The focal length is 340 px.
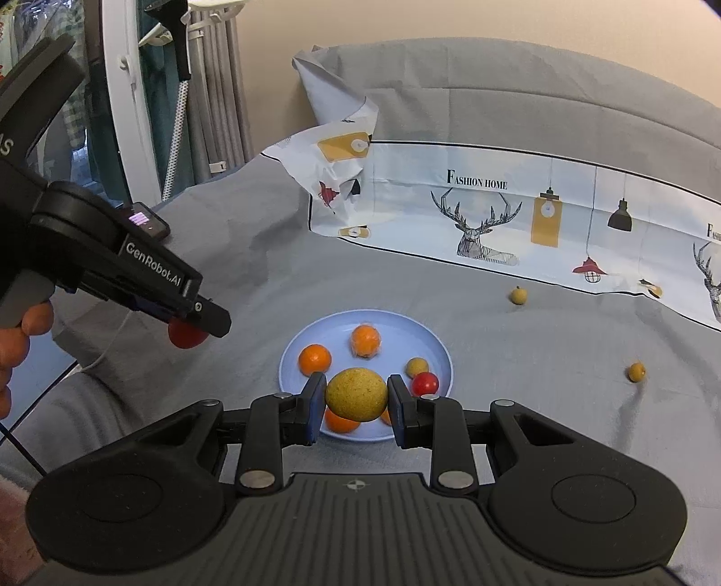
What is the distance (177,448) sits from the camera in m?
0.063

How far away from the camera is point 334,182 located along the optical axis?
0.670 meters

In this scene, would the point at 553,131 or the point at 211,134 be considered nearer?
the point at 553,131

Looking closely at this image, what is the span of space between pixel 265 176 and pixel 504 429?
0.567m

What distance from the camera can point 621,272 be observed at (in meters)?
0.508

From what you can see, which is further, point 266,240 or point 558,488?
point 266,240

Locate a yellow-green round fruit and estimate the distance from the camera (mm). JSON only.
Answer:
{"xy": [355, 395], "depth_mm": 122}

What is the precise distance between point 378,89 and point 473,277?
0.447 m

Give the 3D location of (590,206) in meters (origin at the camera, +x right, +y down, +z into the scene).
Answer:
(0.458, -0.192, 0.533)

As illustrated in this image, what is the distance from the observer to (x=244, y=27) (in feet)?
2.579

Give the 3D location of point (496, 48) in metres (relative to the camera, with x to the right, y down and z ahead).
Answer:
(0.278, -0.512, 0.491)

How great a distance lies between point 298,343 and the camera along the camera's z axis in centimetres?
40.9

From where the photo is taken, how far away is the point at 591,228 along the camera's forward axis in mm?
548

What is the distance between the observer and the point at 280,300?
1.680 ft

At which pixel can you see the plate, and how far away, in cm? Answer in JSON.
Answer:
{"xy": [435, 350], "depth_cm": 39.6}

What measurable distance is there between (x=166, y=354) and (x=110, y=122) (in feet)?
3.277

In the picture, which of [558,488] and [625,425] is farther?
[625,425]

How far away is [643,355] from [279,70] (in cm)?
115.0

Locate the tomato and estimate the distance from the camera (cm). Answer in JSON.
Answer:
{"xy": [185, 336], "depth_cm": 18.9}

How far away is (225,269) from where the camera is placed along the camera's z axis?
1.469ft
